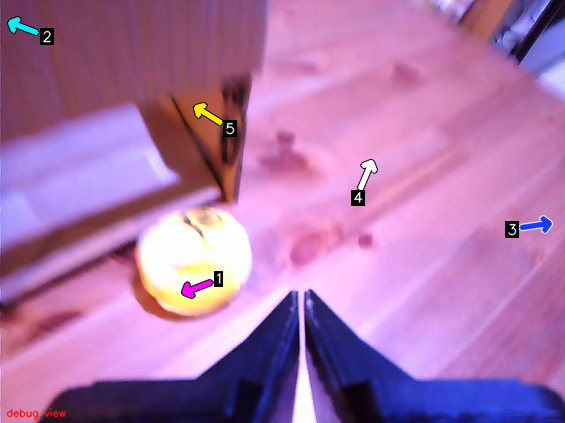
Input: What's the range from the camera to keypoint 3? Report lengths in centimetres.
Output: 31 centimeters
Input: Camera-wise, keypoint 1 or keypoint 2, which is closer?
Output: keypoint 2
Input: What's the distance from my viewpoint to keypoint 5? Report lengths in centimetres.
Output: 24 centimeters
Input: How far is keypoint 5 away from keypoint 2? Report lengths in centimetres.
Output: 13 centimeters
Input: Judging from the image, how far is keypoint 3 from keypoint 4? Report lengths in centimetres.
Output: 15 centimeters
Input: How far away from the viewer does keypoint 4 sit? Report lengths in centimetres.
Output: 32 centimeters
